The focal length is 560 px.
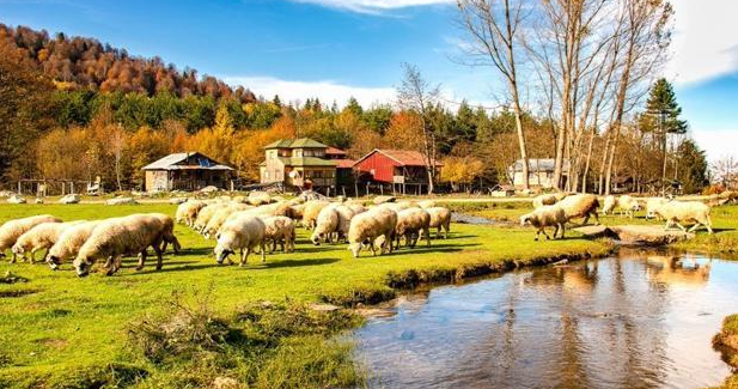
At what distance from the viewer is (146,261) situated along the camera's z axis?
17.7 m

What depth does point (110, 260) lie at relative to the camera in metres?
15.6

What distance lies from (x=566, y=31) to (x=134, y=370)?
32674mm

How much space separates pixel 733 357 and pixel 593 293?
5366 mm

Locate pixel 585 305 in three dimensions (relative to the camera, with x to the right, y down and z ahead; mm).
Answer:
(5135, 2640, 12944)

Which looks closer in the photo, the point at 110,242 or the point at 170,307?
the point at 170,307

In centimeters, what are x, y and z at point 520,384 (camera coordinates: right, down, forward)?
(226, 283, 815)

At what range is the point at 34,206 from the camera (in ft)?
120

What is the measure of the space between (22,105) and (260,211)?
40.5 m

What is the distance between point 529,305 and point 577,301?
1.40m

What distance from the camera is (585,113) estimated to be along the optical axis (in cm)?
3768

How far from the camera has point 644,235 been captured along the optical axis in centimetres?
2474

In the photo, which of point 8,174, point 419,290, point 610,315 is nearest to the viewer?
point 610,315

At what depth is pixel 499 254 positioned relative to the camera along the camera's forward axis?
63.2 ft

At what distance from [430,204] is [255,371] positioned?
24652mm

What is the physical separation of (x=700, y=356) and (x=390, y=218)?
1180 cm

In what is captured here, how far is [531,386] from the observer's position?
8086 mm

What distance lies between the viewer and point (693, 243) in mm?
23272

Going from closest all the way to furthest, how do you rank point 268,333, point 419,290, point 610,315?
point 268,333, point 610,315, point 419,290

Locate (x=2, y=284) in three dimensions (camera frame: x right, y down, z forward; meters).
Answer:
(-8.67, 2.14, 13.77)

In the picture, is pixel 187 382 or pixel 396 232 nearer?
pixel 187 382

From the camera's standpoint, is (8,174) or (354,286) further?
(8,174)

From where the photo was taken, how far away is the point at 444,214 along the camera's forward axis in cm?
2444
